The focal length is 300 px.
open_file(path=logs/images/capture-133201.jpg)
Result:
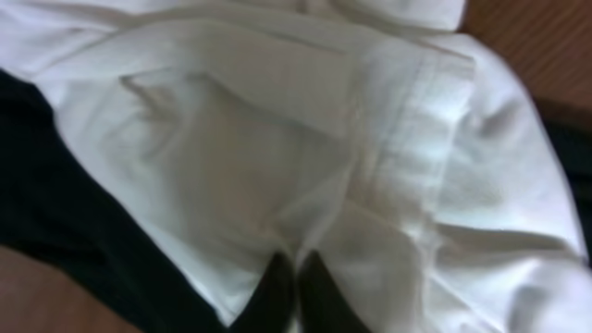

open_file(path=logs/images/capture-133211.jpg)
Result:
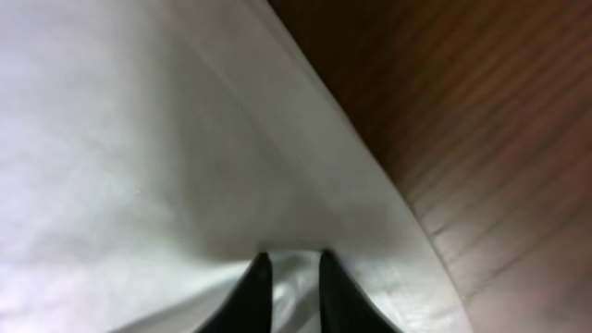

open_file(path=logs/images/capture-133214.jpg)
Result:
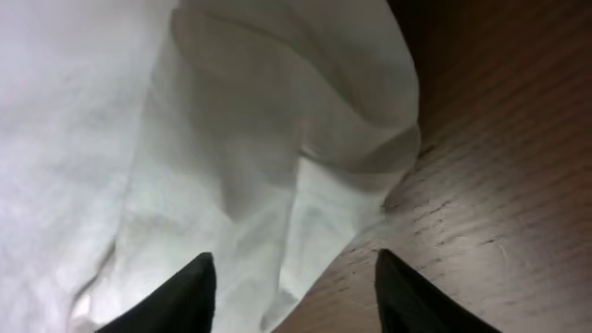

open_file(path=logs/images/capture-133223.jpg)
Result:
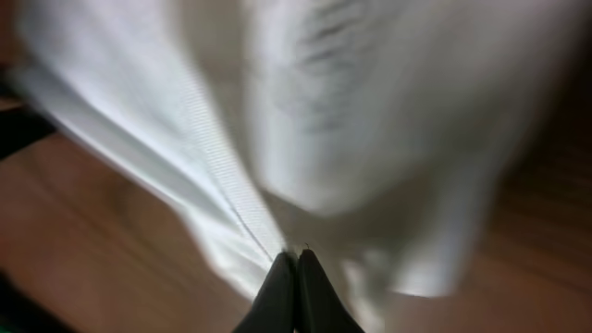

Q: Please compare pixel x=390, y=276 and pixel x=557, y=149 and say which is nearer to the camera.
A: Pixel x=557, y=149, it seems.
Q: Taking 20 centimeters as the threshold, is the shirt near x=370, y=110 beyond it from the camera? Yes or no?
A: No.
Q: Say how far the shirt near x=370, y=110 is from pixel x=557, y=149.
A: About 5.9 centimeters apart.
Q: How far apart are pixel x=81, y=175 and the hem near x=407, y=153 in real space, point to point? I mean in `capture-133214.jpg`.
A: About 14.1 centimeters.
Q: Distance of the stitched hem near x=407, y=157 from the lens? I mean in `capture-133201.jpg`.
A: Its depth is about 12.3 centimeters.
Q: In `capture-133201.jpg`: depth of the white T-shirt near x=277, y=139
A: 13.2 centimeters, roughly.
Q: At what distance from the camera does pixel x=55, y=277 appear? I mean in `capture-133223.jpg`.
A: Around 24.4 centimeters.
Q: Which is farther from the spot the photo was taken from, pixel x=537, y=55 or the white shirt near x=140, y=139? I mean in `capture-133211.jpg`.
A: The white shirt near x=140, y=139 is deeper.
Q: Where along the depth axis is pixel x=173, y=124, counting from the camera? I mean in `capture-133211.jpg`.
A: Somewhere near 9.1 centimeters.
